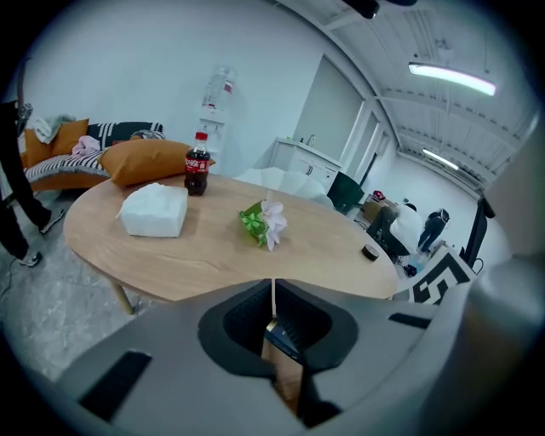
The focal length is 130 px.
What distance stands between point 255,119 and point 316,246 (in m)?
1.692

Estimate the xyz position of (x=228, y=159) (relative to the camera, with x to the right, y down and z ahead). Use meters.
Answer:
(-0.559, -0.748, 1.511)

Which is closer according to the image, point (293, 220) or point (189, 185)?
point (189, 185)

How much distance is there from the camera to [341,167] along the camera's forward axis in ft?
5.840

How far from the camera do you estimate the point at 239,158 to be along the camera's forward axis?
1566 mm

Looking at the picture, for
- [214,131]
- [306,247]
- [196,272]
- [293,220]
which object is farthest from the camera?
[214,131]

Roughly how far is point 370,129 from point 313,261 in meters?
3.951

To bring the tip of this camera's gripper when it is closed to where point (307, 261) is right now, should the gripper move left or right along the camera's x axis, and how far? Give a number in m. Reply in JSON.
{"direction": "right", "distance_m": 0.060}

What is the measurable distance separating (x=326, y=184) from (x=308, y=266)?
6.357 ft

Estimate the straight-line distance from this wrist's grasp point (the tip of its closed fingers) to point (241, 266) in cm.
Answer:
9.3

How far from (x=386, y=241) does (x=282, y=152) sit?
67.87 inches

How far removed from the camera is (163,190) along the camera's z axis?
0.613 feet

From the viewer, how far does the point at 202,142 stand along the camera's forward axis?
252mm

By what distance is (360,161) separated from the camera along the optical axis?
113.73 inches

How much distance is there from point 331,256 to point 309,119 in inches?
87.28

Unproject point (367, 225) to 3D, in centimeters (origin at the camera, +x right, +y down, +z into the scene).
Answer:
(184.5, 13.7, 217.8)

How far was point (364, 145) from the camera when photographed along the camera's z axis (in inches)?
102.25

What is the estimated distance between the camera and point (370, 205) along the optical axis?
257.2cm

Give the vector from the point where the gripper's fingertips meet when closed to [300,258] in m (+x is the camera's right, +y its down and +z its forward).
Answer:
(0.045, 0.024, 0.130)

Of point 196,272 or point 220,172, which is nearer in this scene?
point 196,272

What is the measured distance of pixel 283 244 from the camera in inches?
10.20

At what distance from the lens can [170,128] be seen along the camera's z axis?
996mm

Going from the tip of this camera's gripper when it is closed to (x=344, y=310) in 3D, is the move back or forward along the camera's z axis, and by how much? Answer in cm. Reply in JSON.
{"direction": "back", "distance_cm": 5.7}

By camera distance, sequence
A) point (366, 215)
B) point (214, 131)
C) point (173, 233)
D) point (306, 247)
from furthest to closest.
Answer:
point (366, 215) → point (214, 131) → point (306, 247) → point (173, 233)

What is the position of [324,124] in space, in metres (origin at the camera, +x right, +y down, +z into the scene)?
(0.907, -1.628, 1.860)

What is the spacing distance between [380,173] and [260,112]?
396.1 centimetres

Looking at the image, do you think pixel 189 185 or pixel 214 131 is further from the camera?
pixel 214 131
